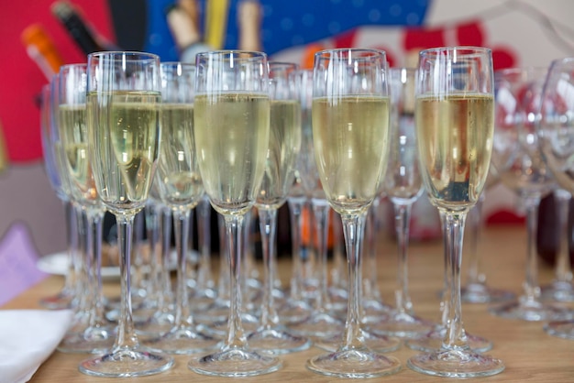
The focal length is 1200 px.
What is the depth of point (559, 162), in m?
0.95
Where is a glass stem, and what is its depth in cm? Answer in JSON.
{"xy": [354, 279], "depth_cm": 83.3}
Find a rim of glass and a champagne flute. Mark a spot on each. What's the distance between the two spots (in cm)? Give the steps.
Rim of glass: at (125, 54), depth: about 81.0 cm
Champagne flute: at (454, 179), depth: about 81.9 cm
Difference in the image plane: about 23.8 cm
Depth difference = 81.9 - 81.0 = 0.9 cm
Total distance = sqrt(difference in the image plane^2 + depth difference^2) = sqrt(23.8^2 + 0.9^2) = 23.8 cm
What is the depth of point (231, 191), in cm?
81.9
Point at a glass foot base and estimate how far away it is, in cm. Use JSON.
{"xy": [126, 364], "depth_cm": 82.0}
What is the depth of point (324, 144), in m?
0.82
